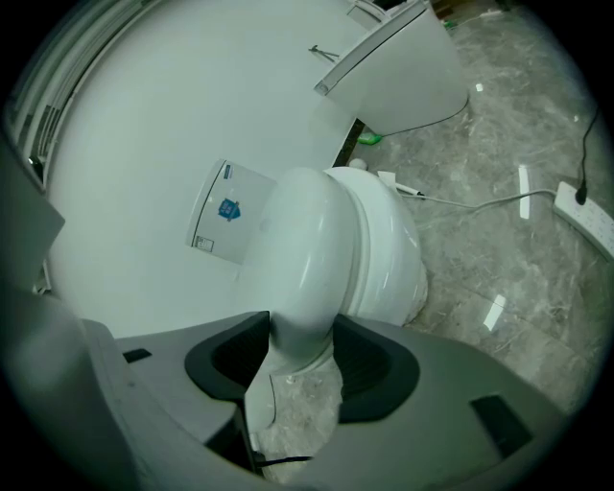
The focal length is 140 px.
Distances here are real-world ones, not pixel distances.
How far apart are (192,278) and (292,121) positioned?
122.7cm

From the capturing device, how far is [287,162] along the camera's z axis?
0.842 m

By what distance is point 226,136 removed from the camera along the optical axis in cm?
67.2

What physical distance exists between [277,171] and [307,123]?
39.9 centimetres

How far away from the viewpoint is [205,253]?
822mm

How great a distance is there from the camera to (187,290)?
0.835m

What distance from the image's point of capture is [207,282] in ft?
2.866

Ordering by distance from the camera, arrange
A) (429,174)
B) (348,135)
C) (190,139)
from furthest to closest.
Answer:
(348,135)
(190,139)
(429,174)

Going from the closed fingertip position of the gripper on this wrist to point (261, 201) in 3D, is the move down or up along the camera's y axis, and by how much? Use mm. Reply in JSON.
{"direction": "up", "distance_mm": 199}

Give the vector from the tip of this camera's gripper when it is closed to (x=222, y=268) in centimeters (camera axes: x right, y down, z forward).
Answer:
(-53.1, 11.1, 78.0)

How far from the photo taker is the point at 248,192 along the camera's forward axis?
0.461m

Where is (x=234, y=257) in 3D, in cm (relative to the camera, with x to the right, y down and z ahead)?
(-25.1, 4.8, 50.3)

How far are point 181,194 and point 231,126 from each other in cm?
49.5

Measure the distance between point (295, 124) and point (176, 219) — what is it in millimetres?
947

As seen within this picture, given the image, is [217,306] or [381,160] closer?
[381,160]

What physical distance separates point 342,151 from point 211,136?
87.7cm

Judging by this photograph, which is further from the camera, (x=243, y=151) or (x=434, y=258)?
(x=243, y=151)

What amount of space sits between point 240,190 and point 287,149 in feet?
1.853

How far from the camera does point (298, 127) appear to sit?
0.790 metres

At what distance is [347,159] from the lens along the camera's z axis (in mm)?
973

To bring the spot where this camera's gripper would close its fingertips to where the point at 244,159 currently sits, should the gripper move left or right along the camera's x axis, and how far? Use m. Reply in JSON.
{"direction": "left", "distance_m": 0.339}

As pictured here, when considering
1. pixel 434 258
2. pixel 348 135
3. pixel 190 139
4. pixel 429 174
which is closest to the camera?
pixel 434 258

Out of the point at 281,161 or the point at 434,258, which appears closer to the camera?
the point at 434,258

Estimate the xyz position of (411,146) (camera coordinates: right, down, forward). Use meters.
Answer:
(0.520, -0.474, 0.524)

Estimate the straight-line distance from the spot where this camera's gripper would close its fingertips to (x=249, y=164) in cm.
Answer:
90.2

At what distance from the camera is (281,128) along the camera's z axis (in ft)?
2.491

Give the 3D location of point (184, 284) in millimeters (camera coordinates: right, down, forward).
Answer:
(-814, 275, 818)
